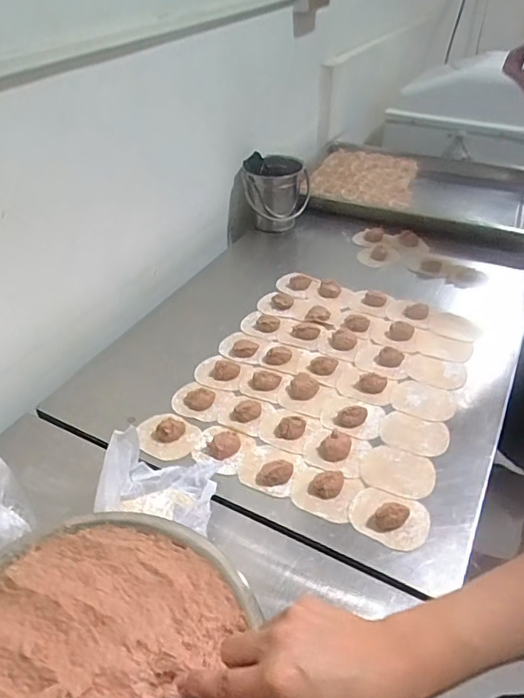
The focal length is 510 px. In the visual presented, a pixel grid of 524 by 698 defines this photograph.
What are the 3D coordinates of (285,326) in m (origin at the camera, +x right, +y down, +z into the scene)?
(0.041, -0.039, 0.900)

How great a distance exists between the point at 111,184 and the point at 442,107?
113.4cm

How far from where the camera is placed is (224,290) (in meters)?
1.016

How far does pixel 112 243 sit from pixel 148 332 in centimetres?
20.1

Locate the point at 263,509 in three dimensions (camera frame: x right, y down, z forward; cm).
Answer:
(0.2, 19.3, 61.8)

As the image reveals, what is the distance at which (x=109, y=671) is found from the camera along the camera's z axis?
0.364 metres

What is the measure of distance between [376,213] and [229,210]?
1.102 ft

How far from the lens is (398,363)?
2.675 ft

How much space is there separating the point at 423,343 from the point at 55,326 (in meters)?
0.604

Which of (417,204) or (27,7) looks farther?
(27,7)

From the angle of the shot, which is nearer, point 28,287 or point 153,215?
point 28,287

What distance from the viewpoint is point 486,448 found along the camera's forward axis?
68.0 cm

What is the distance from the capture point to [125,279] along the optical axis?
984 millimetres

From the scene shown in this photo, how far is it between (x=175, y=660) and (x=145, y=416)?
1.329ft

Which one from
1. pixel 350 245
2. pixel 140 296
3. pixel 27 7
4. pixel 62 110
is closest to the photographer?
pixel 62 110

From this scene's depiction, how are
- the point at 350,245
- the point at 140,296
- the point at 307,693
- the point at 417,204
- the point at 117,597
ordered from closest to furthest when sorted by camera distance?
the point at 307,693 < the point at 117,597 < the point at 140,296 < the point at 350,245 < the point at 417,204

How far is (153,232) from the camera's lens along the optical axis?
3.369ft

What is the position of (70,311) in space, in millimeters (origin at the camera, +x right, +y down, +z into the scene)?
(-322, -63, 866)

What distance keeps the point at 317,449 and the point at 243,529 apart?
0.473 feet

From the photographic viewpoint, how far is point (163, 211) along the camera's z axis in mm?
1051

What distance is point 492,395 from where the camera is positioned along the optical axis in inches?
29.79

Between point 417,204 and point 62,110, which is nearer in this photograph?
point 62,110

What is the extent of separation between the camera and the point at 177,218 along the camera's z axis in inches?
41.93
